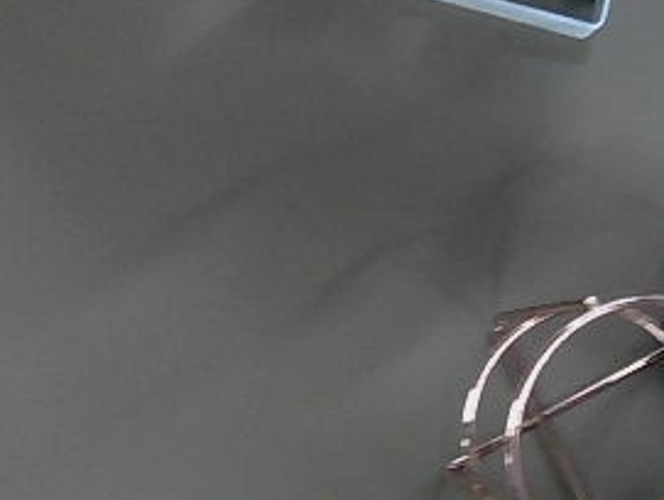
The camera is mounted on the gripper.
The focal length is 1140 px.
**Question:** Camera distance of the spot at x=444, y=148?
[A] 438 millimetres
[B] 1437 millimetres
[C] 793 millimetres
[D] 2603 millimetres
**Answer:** [A] 438 millimetres

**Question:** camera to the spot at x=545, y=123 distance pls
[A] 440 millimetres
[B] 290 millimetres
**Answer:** [A] 440 millimetres

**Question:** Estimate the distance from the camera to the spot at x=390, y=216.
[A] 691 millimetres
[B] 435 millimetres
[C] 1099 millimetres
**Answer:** [B] 435 millimetres

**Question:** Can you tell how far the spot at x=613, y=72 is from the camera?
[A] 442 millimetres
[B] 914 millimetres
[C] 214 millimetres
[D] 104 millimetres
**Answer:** [A] 442 millimetres

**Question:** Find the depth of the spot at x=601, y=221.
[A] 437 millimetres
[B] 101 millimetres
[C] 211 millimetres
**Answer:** [A] 437 millimetres

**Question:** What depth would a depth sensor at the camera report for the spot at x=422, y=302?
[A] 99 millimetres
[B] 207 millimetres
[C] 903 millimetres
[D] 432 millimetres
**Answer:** [D] 432 millimetres

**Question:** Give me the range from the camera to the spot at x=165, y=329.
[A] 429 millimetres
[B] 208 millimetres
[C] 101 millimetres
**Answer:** [A] 429 millimetres

